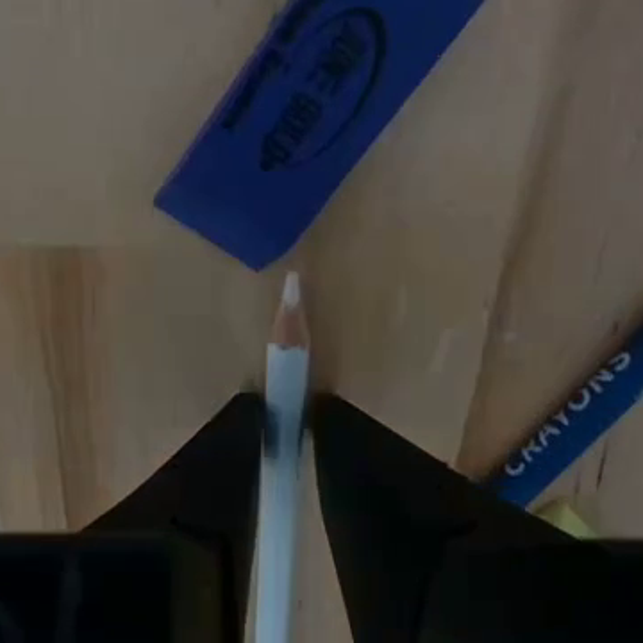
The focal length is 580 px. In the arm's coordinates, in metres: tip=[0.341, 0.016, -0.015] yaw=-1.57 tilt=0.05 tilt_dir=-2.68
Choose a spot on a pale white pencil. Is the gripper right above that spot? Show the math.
Pale white pencil: pixel (283, 386)
Spot straight below the gripper: (296, 427)
Gap right in the image: about -0.003 m
Gap up in the image: about 0.011 m
Image right, in the arm's axes = (cos(yaw), sin(yaw)) = (cos(-1.57), sin(-1.57)) = (0.001, -1.000)
Image up, in the arm's axes = (-sin(yaw), cos(yaw)) = (1.000, 0.001)
Move = gap right * image right + gap up * image up = -0.003 * (0.001, -1.000) + 0.011 * (1.000, 0.001) = (0.011, 0.003) m
Target = tip + move = (0.341, 0.016) + (0.011, 0.003) = (0.352, 0.019) m
Length of the move = sqrt(0.011^2 + 0.003^2) = 0.011 m
Lined up (within 0.02 m)? 0.011 < 0.02, so yes
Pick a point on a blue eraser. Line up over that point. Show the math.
Blue eraser: pixel (315, 99)
Spot straight below the gripper: (296, 427)
Gap right in the image: about 0.000 m
Gap up in the image: about 0.059 m
Image right, in the arm's axes = (cos(yaw), sin(yaw)) = (cos(-1.57), sin(-1.57)) = (0.001, -1.000)
Image up, in the arm's axes = (-sin(yaw), cos(yaw)) = (1.000, 0.001)
Move = gap right * image right + gap up * image up = 0.000 * (0.001, -1.000) + 0.059 * (1.000, 0.001) = (0.059, 0.000) m
Target = tip + move = (0.341, 0.016) + (0.059, 0.000) = (0.400, 0.016) m
Length of the move = sqrt(0.059^2 + 0.000^2) = 0.059 m
Lined up to begin with (within 0.02 m)? 0.059 >= 0.02, so no
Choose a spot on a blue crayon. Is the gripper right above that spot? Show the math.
Blue crayon: pixel (606, 388)
Spot straight below the gripper: (296, 427)
Gap right in the image: about 0.055 m
Gap up in the image: about 0.010 m
Image right, in the arm's axes = (cos(yaw), sin(yaw)) = (cos(-1.57), sin(-1.57)) = (0.001, -1.000)
Image up, in the arm's axes = (-sin(yaw), cos(yaw)) = (1.000, 0.001)
Move = gap right * image right + gap up * image up = 0.055 * (0.001, -1.000) + 0.010 * (1.000, 0.001) = (0.010, -0.055) m
Target = tip + move = (0.341, 0.016) + (0.010, -0.055) = (0.351, -0.039) m
Length of the move = sqrt(0.010^2 + (-0.055)^2) = 0.056 m
Lined up (within 0.02 m)? 0.056 >= 0.02, so no
